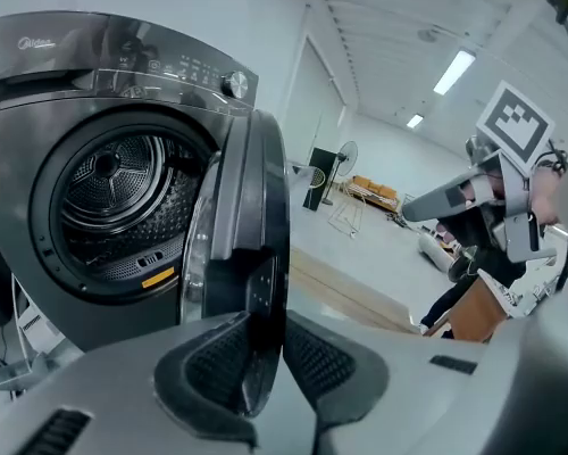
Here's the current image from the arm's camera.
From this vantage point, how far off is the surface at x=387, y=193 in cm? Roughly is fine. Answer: Close to 518 cm.
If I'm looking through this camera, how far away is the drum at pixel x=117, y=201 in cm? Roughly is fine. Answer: Depth: 54 cm.
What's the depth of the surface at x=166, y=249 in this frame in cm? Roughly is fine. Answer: About 43 cm.
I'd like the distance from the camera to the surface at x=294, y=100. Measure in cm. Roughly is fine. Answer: About 207 cm.
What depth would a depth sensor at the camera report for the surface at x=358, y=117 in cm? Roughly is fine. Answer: I'd estimate 490 cm.
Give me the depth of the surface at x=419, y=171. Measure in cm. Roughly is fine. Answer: Looks like 457 cm.
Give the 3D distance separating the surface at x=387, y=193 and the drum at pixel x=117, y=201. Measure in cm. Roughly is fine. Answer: Estimated: 627 cm.
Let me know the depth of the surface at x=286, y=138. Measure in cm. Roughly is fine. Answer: Close to 234 cm.
